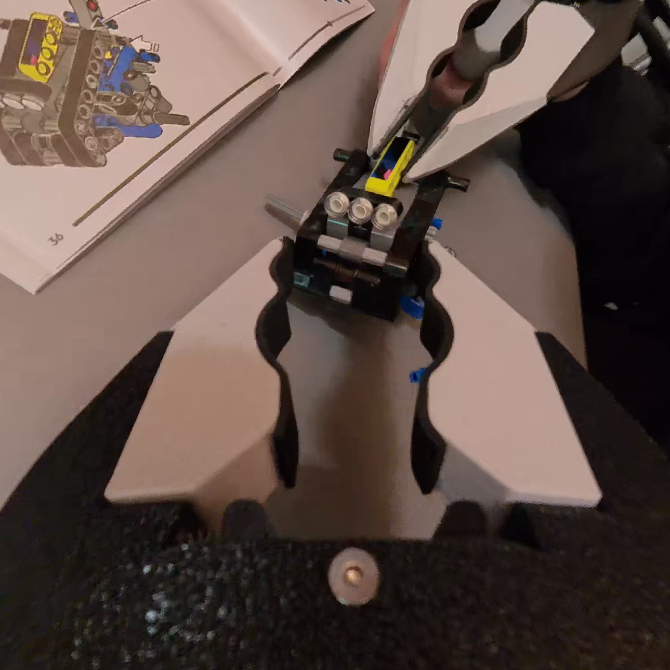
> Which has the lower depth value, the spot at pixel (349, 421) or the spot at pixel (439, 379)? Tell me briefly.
Pretty sure it's the spot at pixel (439, 379).
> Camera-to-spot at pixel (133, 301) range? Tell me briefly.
I'd estimate 13.4 cm.
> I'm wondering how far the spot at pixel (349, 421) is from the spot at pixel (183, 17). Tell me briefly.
roughly 16.7 cm
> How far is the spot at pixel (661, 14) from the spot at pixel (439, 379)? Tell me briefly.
It comes to 167.3 cm.
